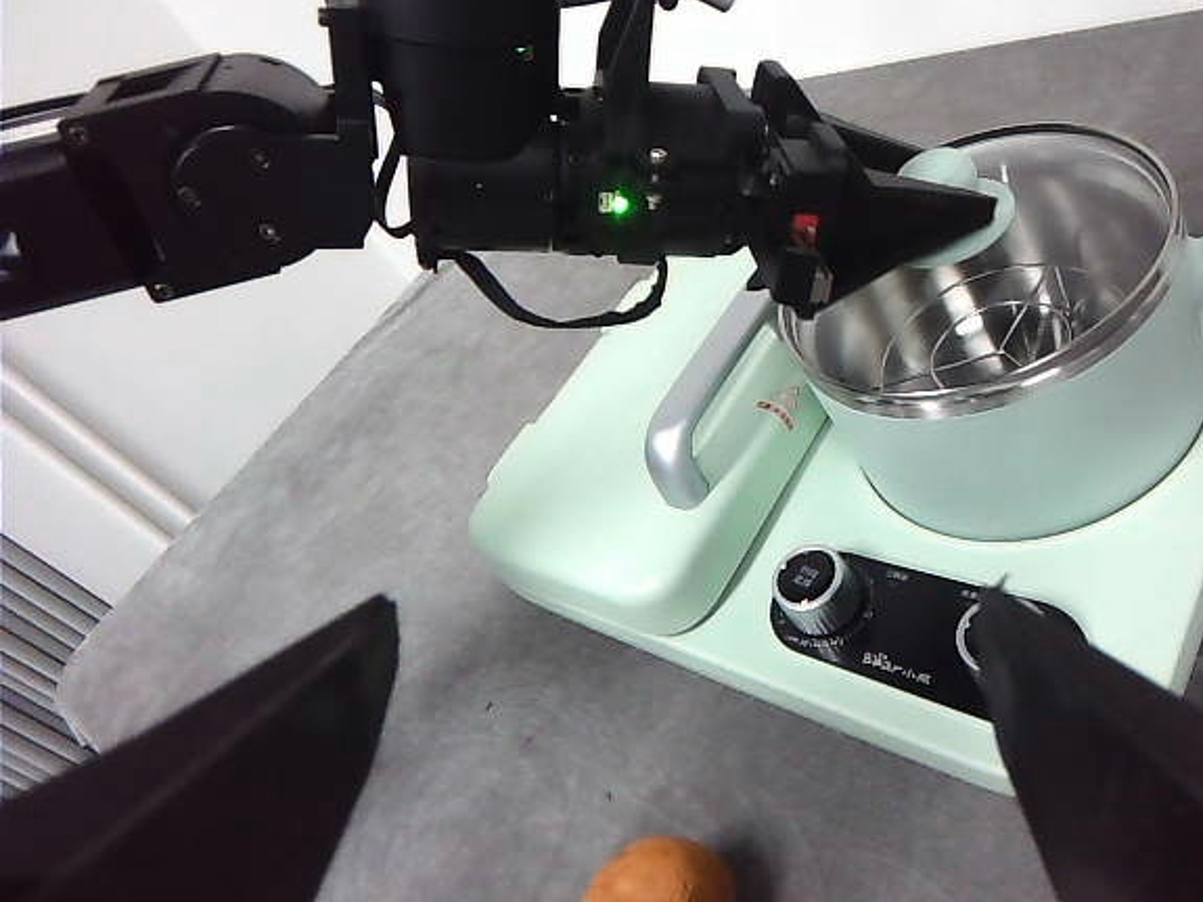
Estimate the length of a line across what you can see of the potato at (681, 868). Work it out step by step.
Real size ≈ 5.2 cm
Endpoints: (601, 868), (731, 868)
Apparent size = 731 - 601 = 130 px
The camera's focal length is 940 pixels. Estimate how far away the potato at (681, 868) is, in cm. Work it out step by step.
Depth = focal length * real size / apparent size = 940 * 5.2 / 130 = 37.6 cm
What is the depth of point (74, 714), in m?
0.746
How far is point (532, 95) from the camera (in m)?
0.291
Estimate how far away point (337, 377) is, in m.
0.933
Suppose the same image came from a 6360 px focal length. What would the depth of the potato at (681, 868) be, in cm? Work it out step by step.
Depth = focal length * real size / apparent size = 6360 * 5.2 / 130 = 254.4 cm
